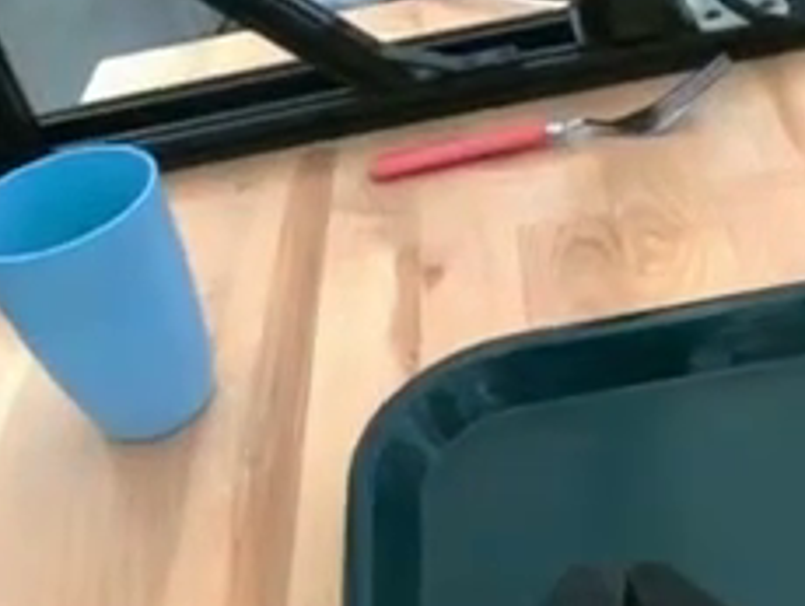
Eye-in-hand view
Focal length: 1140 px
The real-world width of the cup is close to 6.4 centimeters.
As far as I can tell, the cup is 39.2 centimeters from the camera.
The estimate for the length of the cup is 11.4 centimeters.
The scene depth at the fork is 58.2 centimeters.
